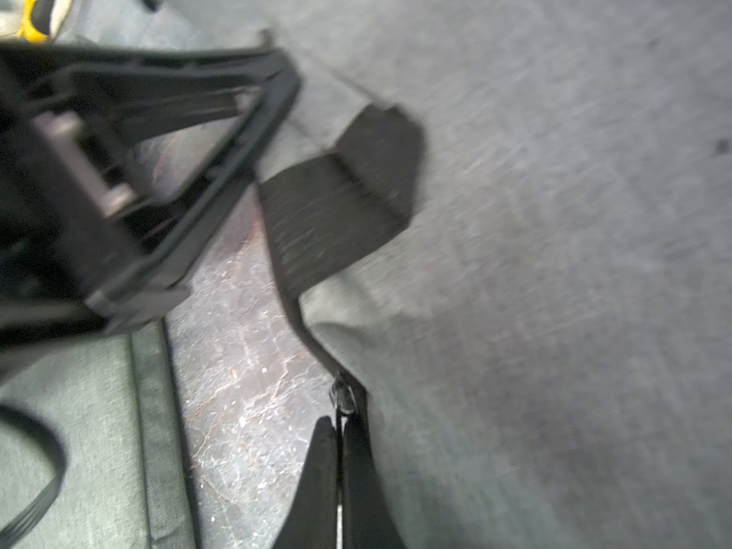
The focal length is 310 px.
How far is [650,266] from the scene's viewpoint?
0.080 meters

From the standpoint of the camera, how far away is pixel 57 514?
0.178 m

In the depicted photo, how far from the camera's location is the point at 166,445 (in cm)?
17.7

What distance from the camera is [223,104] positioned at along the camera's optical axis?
11.0cm

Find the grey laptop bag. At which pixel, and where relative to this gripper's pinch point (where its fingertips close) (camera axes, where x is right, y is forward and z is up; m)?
(575, 238), offset (0.061, -0.011, 0.058)

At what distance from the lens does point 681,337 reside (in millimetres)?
78

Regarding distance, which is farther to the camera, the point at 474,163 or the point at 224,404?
the point at 224,404

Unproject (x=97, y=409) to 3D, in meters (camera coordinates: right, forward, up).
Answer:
(-0.162, 0.173, -0.075)

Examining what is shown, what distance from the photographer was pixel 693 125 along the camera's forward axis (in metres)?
0.079

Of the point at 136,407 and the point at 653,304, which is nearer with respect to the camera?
the point at 653,304

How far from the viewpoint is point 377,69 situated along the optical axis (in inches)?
4.23

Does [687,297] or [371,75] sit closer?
[687,297]

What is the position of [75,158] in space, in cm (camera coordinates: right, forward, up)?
(-7.9, 7.7, 2.9)

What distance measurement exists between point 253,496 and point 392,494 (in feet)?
0.296

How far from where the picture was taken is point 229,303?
0.178 m

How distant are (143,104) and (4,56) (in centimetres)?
3.2

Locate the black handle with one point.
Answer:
(337, 199)

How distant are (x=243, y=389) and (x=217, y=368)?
2.4 centimetres

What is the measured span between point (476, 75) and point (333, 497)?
112 millimetres
